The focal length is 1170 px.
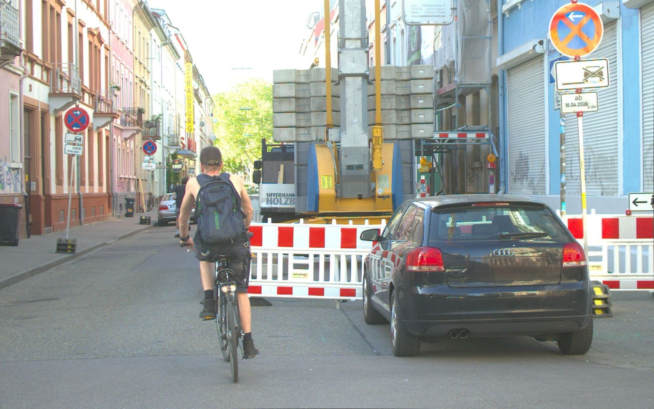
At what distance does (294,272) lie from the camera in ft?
69.2

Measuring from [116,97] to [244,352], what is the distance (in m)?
43.2

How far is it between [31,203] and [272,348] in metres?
19.2

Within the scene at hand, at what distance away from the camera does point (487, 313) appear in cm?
970

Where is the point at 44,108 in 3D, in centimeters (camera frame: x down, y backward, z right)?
(-274, -3520, -844)

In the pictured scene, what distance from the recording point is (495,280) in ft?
31.8

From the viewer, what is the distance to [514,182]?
25.3 m

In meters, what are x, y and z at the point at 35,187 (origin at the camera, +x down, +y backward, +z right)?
(-0.35, -32.78, -8.14)

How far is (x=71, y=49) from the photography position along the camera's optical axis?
39.8 meters

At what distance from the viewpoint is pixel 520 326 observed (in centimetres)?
976

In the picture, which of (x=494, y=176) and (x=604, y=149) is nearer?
(x=604, y=149)

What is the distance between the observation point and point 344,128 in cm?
2324

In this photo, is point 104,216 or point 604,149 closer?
point 604,149

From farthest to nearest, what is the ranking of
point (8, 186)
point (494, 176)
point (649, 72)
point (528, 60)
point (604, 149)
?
point (8, 186) > point (494, 176) > point (528, 60) > point (604, 149) > point (649, 72)

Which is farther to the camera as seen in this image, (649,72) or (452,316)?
(649,72)

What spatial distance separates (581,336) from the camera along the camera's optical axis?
395 inches

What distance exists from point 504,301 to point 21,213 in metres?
20.9

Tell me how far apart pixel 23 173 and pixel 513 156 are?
13.7m

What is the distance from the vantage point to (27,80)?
32.3 meters

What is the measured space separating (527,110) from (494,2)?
173 inches

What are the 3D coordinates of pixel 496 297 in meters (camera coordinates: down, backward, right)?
(0.80, -9.69, 1.42)

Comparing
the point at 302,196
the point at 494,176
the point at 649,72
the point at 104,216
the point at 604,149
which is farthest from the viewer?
the point at 104,216

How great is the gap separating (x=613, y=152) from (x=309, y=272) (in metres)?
5.89
